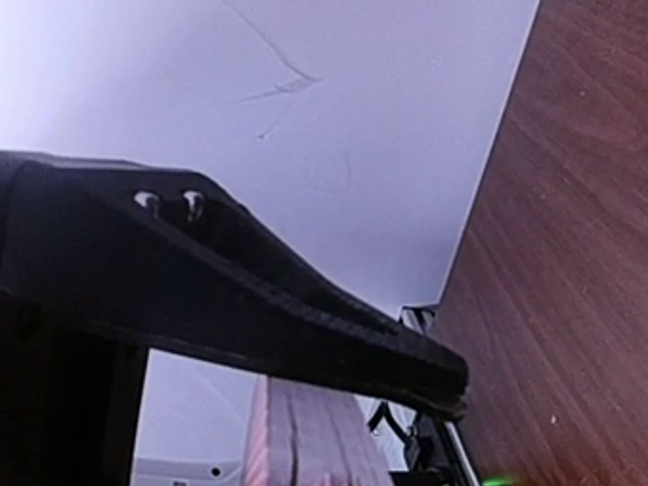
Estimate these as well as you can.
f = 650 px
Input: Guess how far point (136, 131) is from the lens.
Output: 20.9 inches
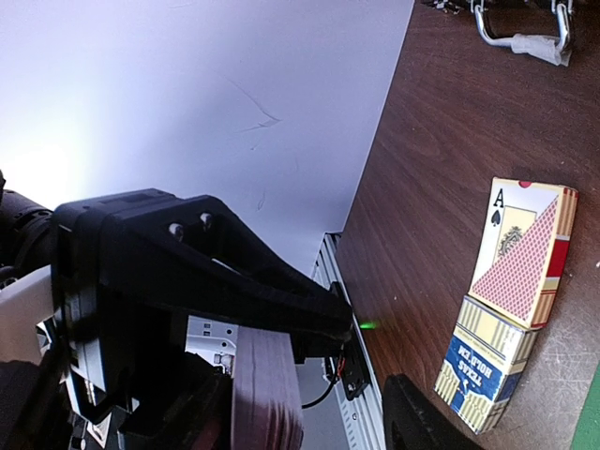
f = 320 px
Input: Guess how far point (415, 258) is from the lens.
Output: 13.0 inches
